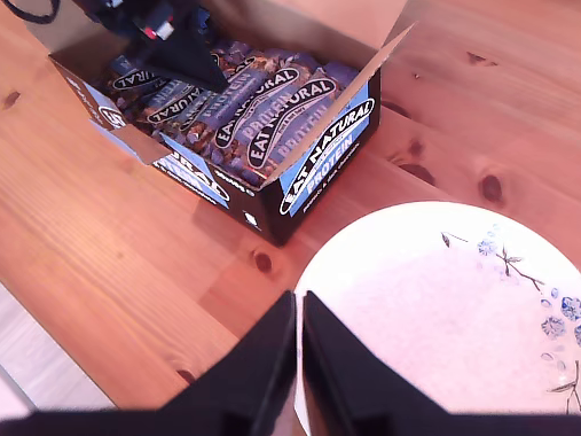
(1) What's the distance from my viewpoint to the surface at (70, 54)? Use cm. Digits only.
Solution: 43.8
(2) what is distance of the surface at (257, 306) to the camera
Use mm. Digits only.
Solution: 384
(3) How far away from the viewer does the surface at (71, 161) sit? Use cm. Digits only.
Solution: 47.7
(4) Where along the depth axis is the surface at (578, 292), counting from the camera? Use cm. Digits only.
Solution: 32.2
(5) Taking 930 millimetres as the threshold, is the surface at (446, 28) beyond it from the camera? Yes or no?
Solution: no
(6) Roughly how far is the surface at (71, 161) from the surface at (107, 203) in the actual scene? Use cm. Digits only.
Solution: 6.6
